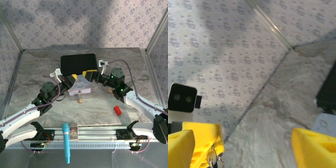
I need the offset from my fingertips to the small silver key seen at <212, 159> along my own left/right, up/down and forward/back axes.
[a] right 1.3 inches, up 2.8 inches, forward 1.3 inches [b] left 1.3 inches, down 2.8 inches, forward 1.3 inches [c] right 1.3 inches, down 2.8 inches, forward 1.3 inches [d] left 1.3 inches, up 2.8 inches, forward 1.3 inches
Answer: b
